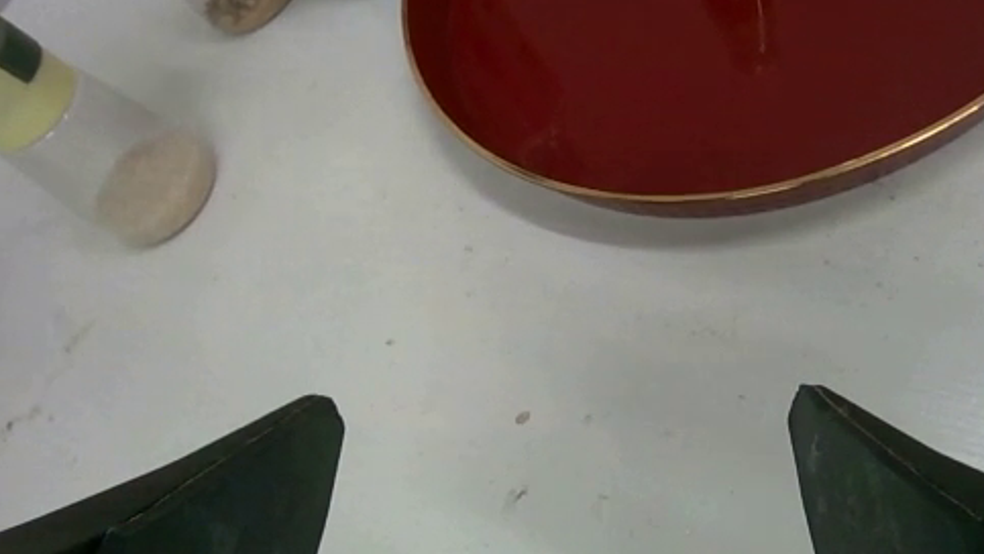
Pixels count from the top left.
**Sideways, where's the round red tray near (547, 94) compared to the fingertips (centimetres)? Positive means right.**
-1.2

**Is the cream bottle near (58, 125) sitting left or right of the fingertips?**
left

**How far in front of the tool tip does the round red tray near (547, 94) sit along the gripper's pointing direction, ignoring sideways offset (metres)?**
0.204

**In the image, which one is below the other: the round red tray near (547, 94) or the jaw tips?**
the jaw tips

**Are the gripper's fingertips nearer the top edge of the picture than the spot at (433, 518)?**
yes

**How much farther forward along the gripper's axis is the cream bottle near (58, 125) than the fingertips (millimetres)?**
194

